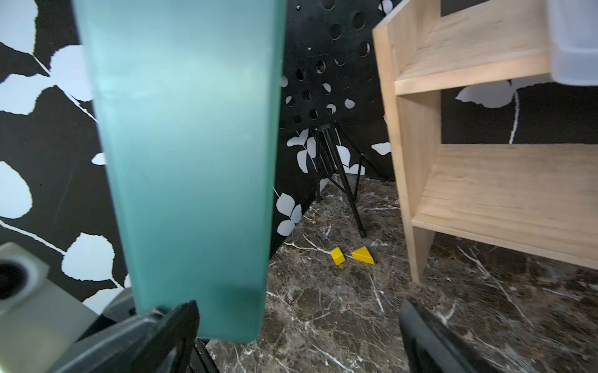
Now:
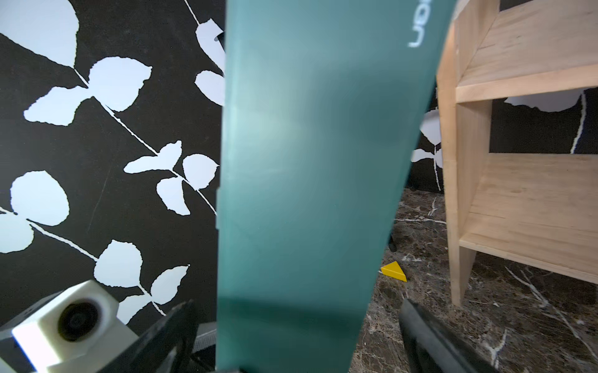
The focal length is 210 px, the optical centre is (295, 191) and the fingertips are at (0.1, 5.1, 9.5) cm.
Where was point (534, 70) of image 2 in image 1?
[450, 67]
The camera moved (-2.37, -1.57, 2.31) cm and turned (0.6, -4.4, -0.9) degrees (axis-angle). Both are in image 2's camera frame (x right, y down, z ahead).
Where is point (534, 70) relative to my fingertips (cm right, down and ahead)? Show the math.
Same point in image 1: (450, 67)
Lens distortion: small
With the camera's turn undone = (450, 67) rotated by (-0.6, 4.4, 0.9) degrees = (477, 65)
Disparity in x = 477 - 534 = -57 px
Pixels from centre = 477 - 295 = 182 px
Depth = (focal length * move right - pixels from centre * move ahead) / disparity = (210 * (-2.37) - 182 * 2.31) / (-57) = (-497.7 - 420.42) / (-57) = -918.12 / (-57) = 16.1 cm
Right of the camera ≈ 18.4 cm
Down from the camera ≈ -8.8 cm
Offset = (right, down, depth) - fingertips = (18.4, -8.8, 16.1) - (0.1, 5.1, 9.5) = (18.3, -13.9, 6.6) cm
Would the fingertips close on that exact spot? no
